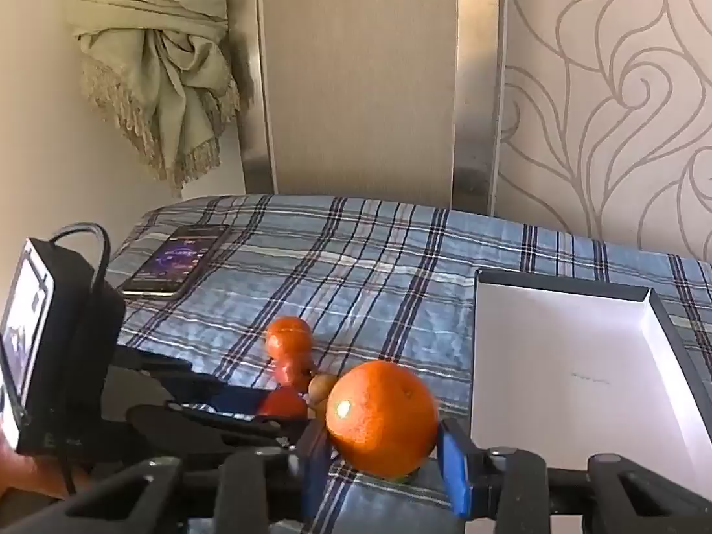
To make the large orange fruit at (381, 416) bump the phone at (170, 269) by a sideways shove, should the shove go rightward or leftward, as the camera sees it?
leftward
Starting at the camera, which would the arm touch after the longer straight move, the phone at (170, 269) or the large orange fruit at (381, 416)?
the phone
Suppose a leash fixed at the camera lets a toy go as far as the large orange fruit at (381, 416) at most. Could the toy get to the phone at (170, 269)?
no
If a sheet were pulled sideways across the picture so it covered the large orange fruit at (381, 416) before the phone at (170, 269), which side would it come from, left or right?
right
